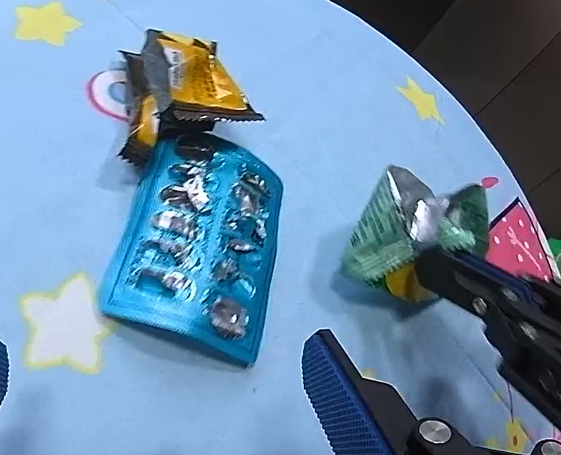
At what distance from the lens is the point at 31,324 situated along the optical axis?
0.14m

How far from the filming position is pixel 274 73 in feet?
0.93

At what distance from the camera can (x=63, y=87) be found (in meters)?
0.20

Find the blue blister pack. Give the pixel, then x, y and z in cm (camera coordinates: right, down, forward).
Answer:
(199, 249), at (-3.2, 0.9, 18.0)

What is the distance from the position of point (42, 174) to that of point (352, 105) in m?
0.21

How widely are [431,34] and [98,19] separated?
4.883ft

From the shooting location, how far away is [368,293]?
0.770 ft

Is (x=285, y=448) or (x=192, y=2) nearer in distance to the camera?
(x=285, y=448)

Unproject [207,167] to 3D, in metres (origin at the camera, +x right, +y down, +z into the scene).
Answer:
(-0.032, -0.027, 0.203)

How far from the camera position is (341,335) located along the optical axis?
0.700 feet

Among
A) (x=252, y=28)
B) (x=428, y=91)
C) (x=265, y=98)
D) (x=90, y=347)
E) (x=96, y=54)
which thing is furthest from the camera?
(x=428, y=91)

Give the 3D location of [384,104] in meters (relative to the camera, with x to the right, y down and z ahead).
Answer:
(0.082, -0.090, 0.335)

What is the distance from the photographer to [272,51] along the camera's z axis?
296 millimetres

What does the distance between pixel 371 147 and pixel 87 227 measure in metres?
0.19

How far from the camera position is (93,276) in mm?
165

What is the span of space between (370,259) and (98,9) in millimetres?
207

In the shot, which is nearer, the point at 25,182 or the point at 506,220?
the point at 25,182

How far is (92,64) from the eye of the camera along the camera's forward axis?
0.21 metres
